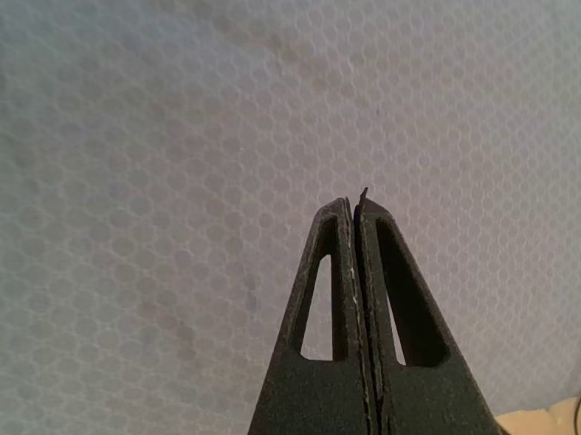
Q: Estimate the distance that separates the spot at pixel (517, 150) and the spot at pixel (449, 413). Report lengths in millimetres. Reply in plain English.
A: Straight-line distance, the spot at pixel (517, 150) to the spot at pixel (449, 413): 201 millimetres.
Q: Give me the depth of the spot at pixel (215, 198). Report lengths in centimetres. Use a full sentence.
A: The distance between the lens and the spot at pixel (215, 198) is 18.2 centimetres.
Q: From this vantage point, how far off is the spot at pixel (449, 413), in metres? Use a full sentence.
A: The z-distance from the camera to the spot at pixel (449, 413) is 0.071 metres.
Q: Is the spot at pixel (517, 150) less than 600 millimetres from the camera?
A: yes
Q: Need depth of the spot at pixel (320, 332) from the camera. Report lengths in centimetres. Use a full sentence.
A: The spot at pixel (320, 332) appears at a camera distance of 21.1 centimetres.
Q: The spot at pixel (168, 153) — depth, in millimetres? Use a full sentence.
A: The spot at pixel (168, 153) sits 175 millimetres from the camera.
